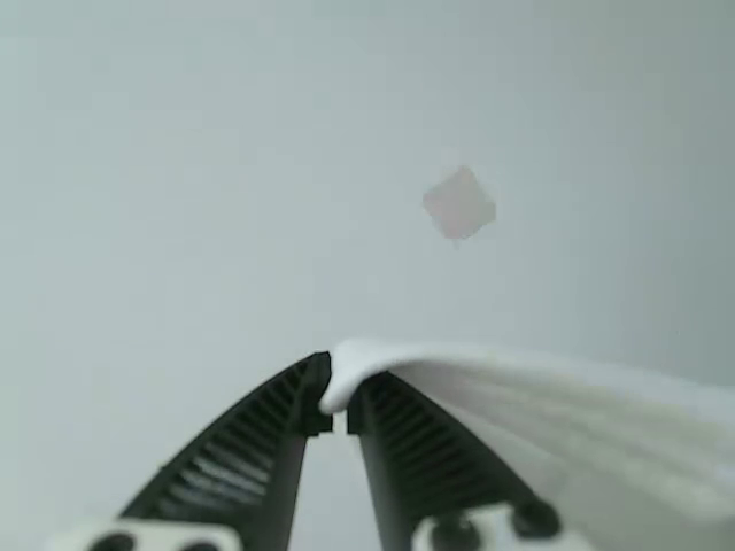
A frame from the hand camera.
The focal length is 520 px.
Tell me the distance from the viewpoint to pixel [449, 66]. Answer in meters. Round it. 0.44m
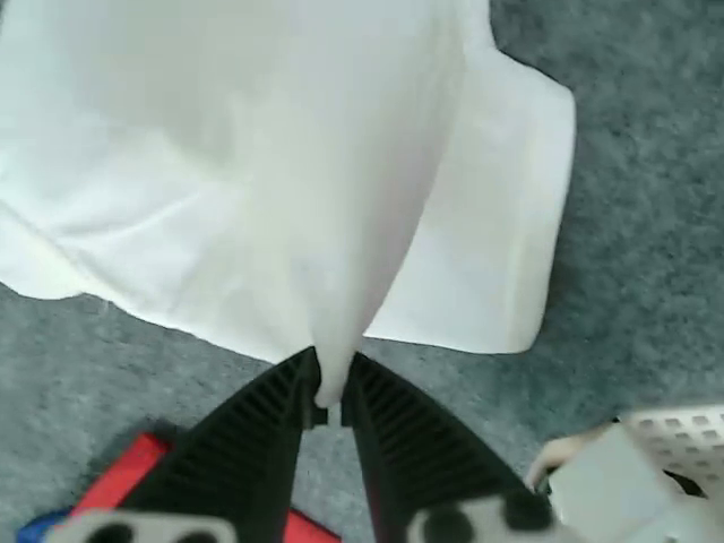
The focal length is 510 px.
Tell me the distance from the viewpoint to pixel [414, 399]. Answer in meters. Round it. 0.11m
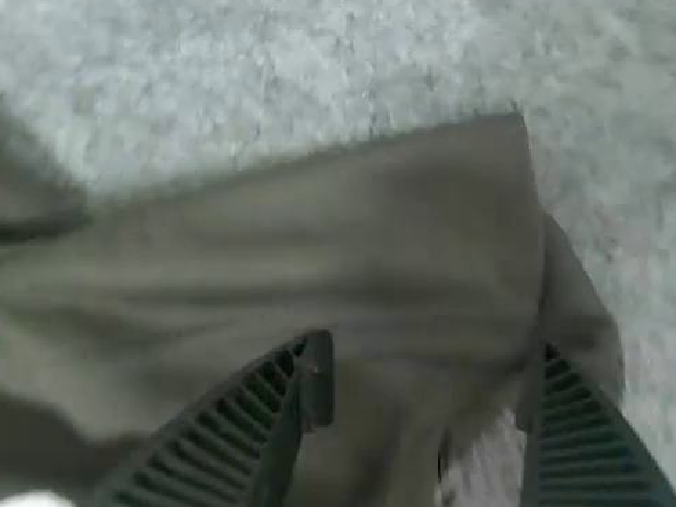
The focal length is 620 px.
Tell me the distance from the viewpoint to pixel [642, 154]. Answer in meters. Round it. 0.16m
